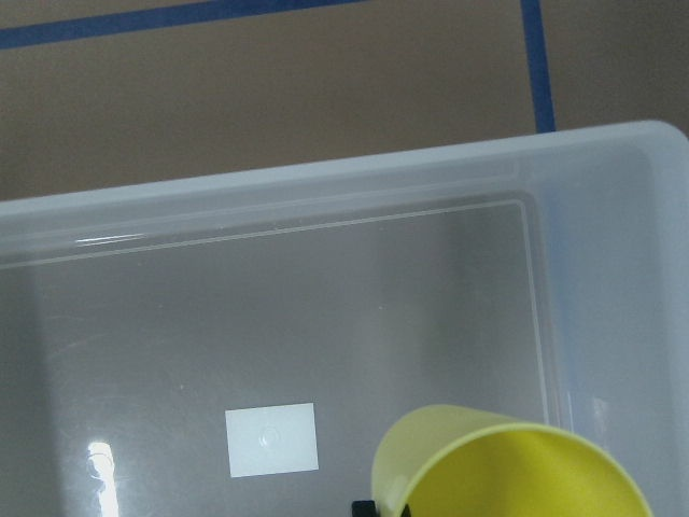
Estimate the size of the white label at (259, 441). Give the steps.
Physical span ≈ 4.6 cm
Edge pixels: (227, 444), (316, 436)
Span in pixels = √((316 - 227)² + (444 - 436)²) = 89 px
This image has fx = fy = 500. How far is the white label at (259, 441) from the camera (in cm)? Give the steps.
Depth = focal length × physical span / span in pixels = 500 × 4.6 / 89 = 25.8 cm
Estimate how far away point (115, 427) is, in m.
0.26
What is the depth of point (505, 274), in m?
0.26
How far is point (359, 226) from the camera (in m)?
0.26
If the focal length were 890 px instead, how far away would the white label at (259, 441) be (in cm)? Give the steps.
Depth = focal length × physical span / span in pixels = 890 × 4.6 / 89 = 46.0 cm
